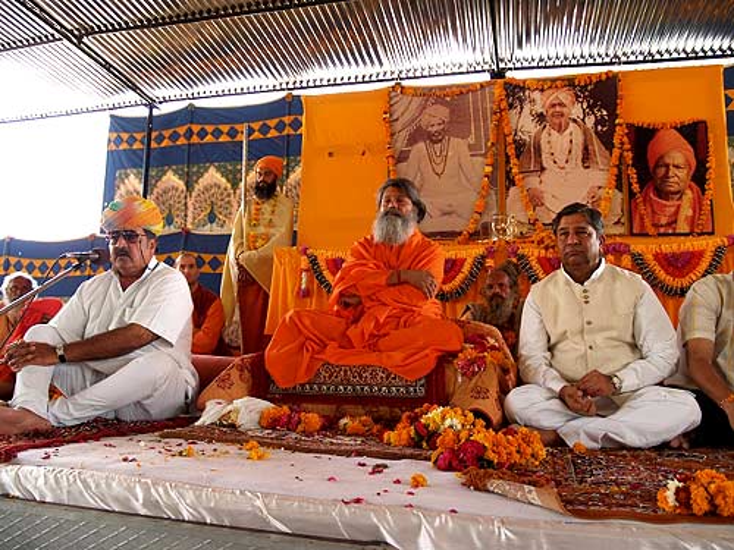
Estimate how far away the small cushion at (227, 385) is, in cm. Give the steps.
Opposite edges: (197, 397), (268, 377)
Real span across the view ≈ 37.8 cm
Apparent span = √((268 − 197)² + (397 − 377)²) = 74 px
Focal length ≈ 660 px
Depth = focal length × real span / apparent span = 660 × 37.8 / 74 = 337.1 cm
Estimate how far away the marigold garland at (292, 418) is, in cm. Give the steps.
Opposite edges: (260, 416), (326, 424)
Real span across the view ≈ 30.9 cm
Apparent span = √((326 − 260)² + (424 − 416)²) = 66 px
Depth = focal length × real span / apparent span = 660 × 30.9 / 66 = 309.0 cm
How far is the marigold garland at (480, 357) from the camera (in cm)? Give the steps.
Opposite edges: (454, 361), (508, 361)
Real span across the view ≈ 26.2 cm
Apparent span = 508 − 454 = 54 px
Depth = focal length × real span / apparent span = 660 × 26.2 / 54 = 320.2 cm
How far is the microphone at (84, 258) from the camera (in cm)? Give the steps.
Opposite edges: (60, 257), (108, 257)
Real span across the view ≈ 25.4 cm
Apparent span = 108 − 60 = 48 px
Depth = focal length × real span / apparent span = 660 × 25.4 / 48 = 349.2 cm
